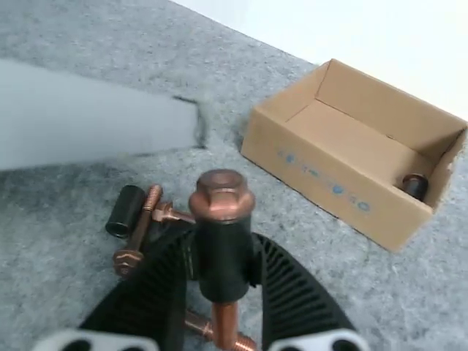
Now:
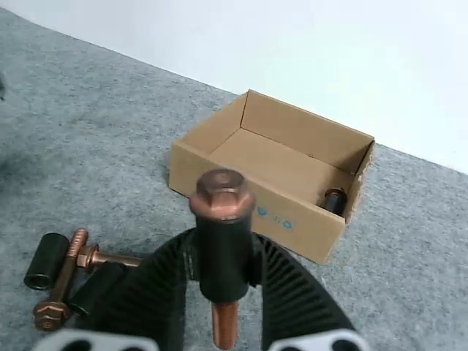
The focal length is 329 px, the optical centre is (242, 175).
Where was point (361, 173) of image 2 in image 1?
[451, 161]
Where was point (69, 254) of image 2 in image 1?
[146, 207]
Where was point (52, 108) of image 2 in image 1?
[132, 64]
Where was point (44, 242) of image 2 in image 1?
[123, 193]
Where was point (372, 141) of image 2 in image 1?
[465, 127]
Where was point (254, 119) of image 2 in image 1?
[332, 91]
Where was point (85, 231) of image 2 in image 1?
[160, 187]
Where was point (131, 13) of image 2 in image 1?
out of view
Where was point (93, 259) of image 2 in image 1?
[168, 216]
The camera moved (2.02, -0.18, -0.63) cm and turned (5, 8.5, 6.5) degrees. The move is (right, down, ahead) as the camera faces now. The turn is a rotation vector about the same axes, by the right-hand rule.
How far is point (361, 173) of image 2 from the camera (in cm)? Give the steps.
Match in image 1: (451, 161)
Lens distortion: small
Without the rotation = (451, 161) rotated by (-5, -8.5, -6.5) degrees = (387, 171)
Parallax in x = 387 − 361 = 26 px
Pixels from centre = 387 − 242 = 145 px
Depth = (focal length × move right − pixels from centre × move ahead) ÷ parallax = (329 × 2.02 − 145 × (-0.63)) ÷ 26 = (664.58 − (-91.35)) ÷ 26 = 755.93 ÷ 26 = 29.1 cm
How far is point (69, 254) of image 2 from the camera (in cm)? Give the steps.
Match in image 1: (146, 207)
Lens distortion: small
Without the rotation = (146, 207) rotated by (-5, -8.5, -6.5) degrees = (95, 253)
Parallax in x = 95 − 69 = 26 px
Pixels from centre = 95 − 242 = -147 px
Depth = (focal length × move right − pixels from centre × move ahead) ÷ parallax = (329 × 2.02 − (-147) × (-0.63)) ÷ 26 = (664.58 − 92.61) ÷ 26 = 571.97 ÷ 26 = 22.0 cm
